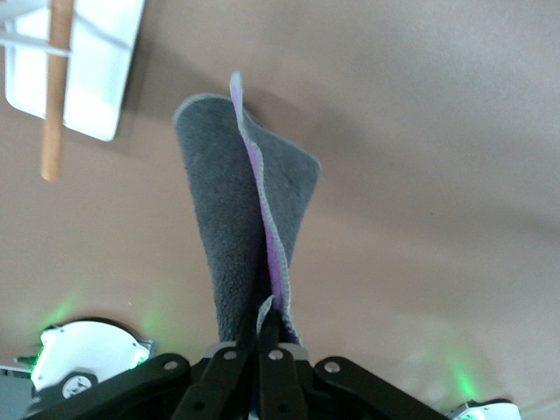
Q: which one is more distant the towel at column 231, row 211 or pixel column 216, row 103
A: Pixel column 216, row 103
Q: which one is more distant pixel column 547, row 346 or pixel column 507, row 274
A: Pixel column 547, row 346
Q: which one is more distant pixel column 16, row 303 or pixel column 127, row 221
A: Pixel column 16, row 303
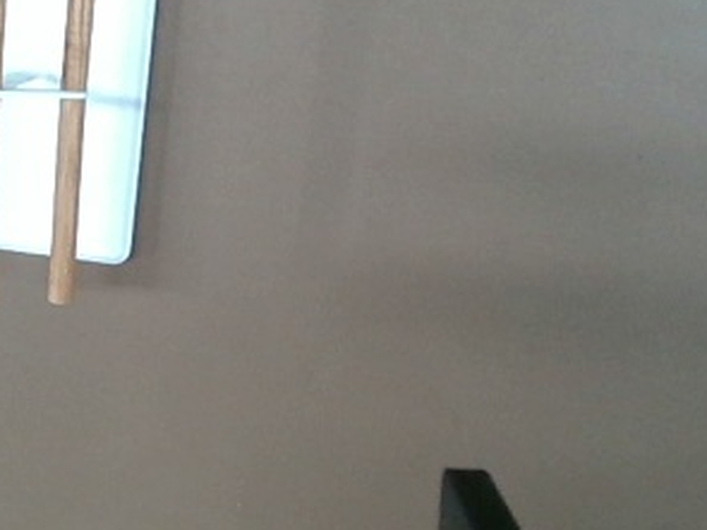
Q: which one is more distant pixel column 73, row 37 or pixel column 638, row 125
A: Pixel column 638, row 125
Q: which one is more distant pixel column 701, row 512 or pixel column 248, row 29
A: Pixel column 701, row 512
